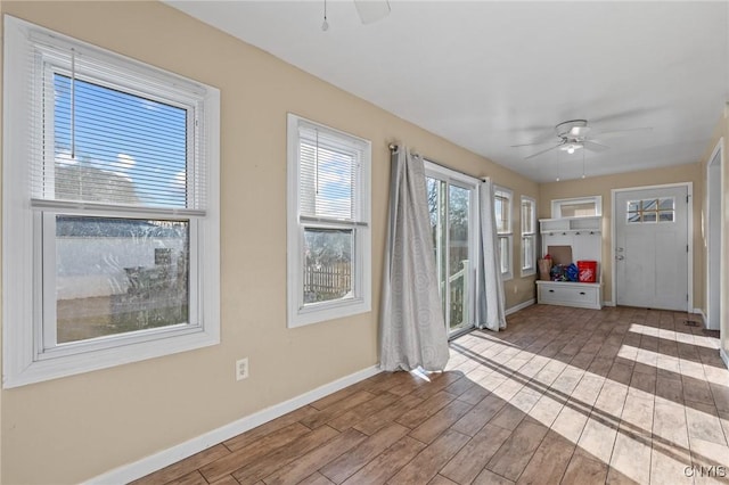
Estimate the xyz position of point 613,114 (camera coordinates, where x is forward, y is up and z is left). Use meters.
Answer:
(3.41, 1.27, -2.46)

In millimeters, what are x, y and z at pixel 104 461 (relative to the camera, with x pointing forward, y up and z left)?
(1665, -1061, 1260)

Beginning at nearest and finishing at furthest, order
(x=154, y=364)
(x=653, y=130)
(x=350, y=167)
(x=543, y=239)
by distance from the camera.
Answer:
(x=154, y=364), (x=350, y=167), (x=653, y=130), (x=543, y=239)

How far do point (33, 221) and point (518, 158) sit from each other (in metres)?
5.37

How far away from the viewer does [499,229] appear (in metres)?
5.55

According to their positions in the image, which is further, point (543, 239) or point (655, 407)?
point (543, 239)

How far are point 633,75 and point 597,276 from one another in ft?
15.6

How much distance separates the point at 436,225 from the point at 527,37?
230cm

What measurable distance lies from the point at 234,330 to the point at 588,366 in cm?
328

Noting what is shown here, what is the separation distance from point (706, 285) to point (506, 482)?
5.09 m

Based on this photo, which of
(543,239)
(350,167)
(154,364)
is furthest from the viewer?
(543,239)

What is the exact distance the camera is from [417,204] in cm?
335

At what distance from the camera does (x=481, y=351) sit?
3854 millimetres

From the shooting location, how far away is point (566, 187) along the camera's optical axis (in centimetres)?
684

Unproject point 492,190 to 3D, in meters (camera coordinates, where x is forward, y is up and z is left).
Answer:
(4.93, 0.74, -1.84)

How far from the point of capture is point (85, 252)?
1673 millimetres

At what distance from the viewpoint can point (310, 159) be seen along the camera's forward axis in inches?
105

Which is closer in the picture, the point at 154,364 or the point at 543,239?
the point at 154,364

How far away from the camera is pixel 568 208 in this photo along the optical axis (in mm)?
6922

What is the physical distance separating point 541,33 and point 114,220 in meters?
2.66

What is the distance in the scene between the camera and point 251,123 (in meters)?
2.25

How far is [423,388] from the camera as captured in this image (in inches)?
113
